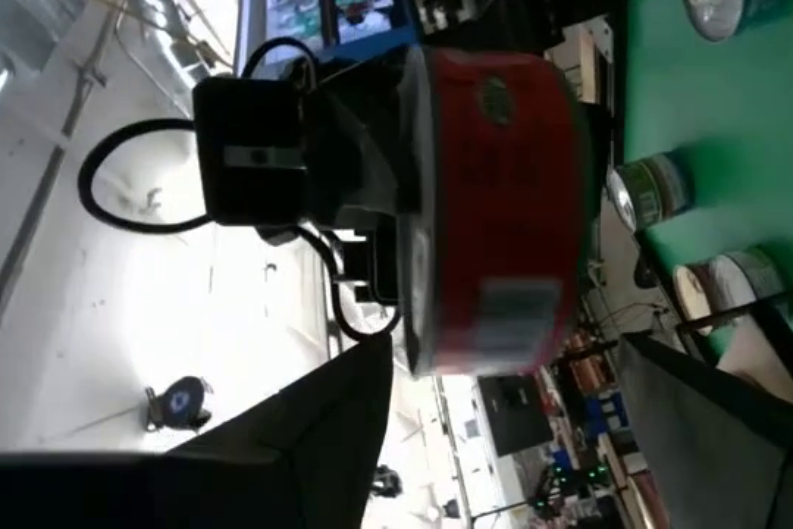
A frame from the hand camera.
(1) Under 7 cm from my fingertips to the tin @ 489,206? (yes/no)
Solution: Yes
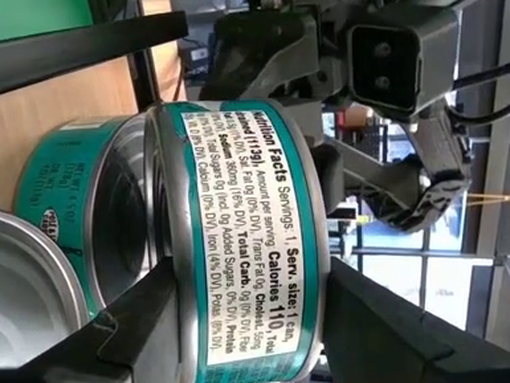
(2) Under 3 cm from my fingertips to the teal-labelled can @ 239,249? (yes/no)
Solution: Yes
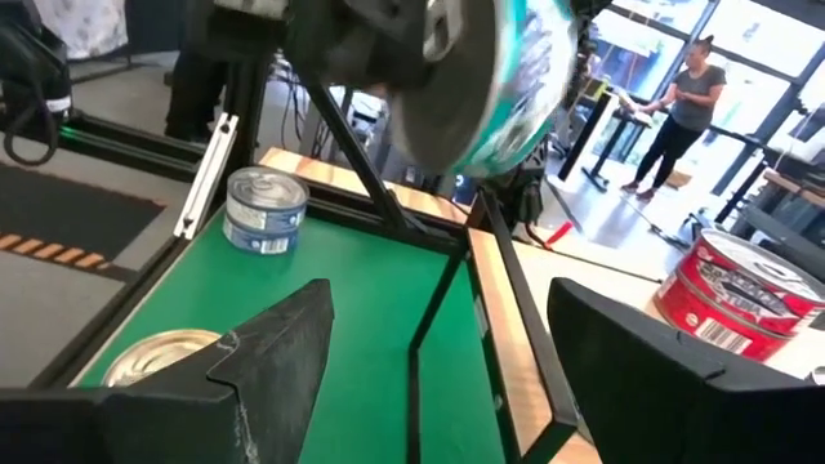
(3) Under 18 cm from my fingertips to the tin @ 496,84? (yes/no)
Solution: Yes
